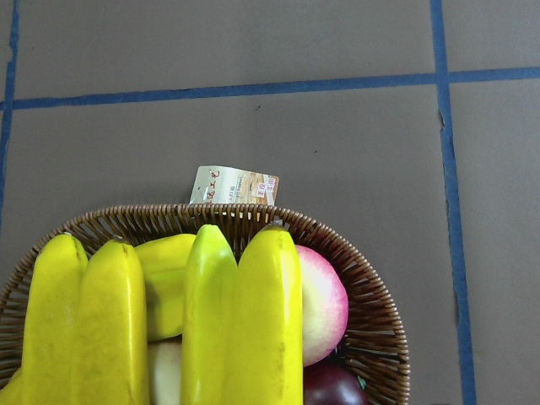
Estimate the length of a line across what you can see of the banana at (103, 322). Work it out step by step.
Actual size ≈ 3.8 cm
Edge pixels: (77, 322), (145, 322)
Size in pixels = 145 − 77 = 68 px
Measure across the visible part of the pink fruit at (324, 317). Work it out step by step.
Actual size ≈ 6.4 cm
Edge pixels: (321, 255), (327, 355)
Size in pixels = √((327 − 321)² + (355 − 255)²) = 100 px
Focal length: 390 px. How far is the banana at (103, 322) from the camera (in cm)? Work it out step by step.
Distance from the camera = focal length × actual size / size in pixels = 390 × 3.8 / 68 = 21.8 cm
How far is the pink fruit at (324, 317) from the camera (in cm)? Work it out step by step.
Distance from the camera = focal length × actual size / size in pixels = 390 × 6.4 / 100 = 25.0 cm
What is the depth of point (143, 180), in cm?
34.9
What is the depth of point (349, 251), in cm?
27.8
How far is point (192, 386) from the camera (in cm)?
21.9
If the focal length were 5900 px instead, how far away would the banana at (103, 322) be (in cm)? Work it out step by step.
Distance from the camera = focal length × actual size / size in pixels = 5900 × 3.8 / 68 = 329.7 cm
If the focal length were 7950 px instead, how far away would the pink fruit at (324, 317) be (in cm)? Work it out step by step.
Distance from the camera = focal length × actual size / size in pixels = 7950 × 6.4 / 100 = 508.8 cm
